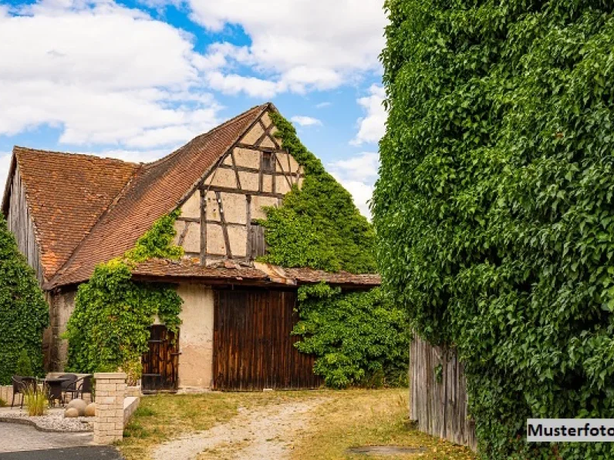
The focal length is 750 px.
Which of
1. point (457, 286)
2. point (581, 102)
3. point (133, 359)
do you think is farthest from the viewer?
point (133, 359)

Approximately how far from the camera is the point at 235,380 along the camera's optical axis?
1981 centimetres

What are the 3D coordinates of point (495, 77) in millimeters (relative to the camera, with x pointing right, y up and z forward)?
(2555, 2069, 10204)

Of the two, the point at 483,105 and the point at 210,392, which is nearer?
the point at 483,105

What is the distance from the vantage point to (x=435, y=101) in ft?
35.4

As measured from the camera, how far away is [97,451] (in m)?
11.1

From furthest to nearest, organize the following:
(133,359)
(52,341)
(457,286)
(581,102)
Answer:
(52,341) > (133,359) > (457,286) > (581,102)

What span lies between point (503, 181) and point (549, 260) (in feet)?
3.73

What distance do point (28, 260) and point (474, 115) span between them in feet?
60.5

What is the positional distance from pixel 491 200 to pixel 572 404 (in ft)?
9.07

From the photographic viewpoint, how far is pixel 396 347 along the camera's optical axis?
71.1 feet

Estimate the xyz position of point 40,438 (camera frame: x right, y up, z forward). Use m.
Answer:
(-4.37, -3.43, 12.27)

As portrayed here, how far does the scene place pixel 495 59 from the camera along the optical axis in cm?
1060

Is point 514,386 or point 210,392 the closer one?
point 514,386

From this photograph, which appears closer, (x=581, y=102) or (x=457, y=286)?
(x=581, y=102)

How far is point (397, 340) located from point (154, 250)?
24.6ft

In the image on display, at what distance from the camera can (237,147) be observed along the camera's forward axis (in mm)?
20884

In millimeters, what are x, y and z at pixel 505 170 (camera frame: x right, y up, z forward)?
(2327, 696, 8826)

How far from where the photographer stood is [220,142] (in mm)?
22017

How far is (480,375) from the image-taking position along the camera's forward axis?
33.2 ft

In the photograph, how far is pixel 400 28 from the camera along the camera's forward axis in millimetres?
12074

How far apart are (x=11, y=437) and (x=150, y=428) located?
231 centimetres

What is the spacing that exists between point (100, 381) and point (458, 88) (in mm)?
7087
